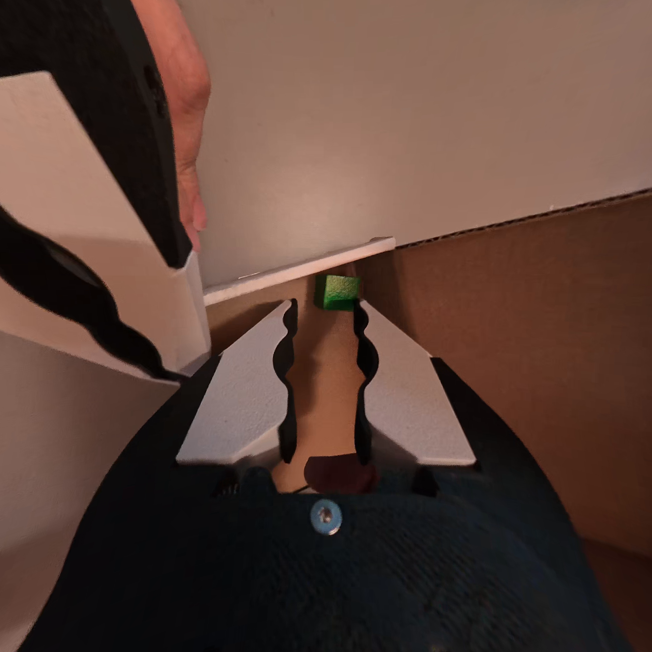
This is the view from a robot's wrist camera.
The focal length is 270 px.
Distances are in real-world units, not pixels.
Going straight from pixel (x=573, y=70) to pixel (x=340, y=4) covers 7.1 in.
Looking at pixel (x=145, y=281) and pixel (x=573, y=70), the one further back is pixel (x=573, y=70).
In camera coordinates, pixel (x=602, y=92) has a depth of 8.3 in.
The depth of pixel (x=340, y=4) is 5.7 in.
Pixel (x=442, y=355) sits 5.1 in from the camera.
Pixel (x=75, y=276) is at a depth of 3.4 in.
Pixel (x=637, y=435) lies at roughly 3.7 in from the camera.
